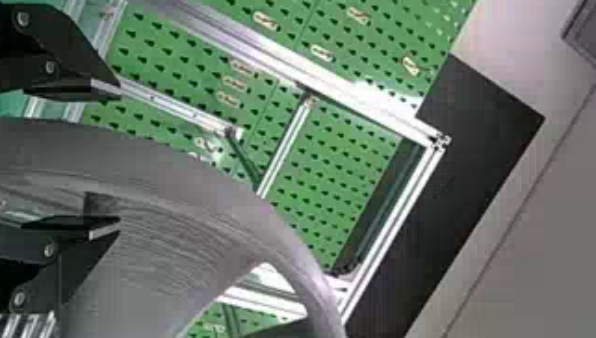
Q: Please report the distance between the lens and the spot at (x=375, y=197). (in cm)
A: 152.5
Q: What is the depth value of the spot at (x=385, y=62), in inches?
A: 51.0
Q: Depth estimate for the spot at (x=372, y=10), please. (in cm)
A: 122.6
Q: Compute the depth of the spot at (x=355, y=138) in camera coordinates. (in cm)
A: 134.8
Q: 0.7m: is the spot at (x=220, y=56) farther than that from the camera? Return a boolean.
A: True
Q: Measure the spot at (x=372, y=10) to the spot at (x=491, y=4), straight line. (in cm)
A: 53.8
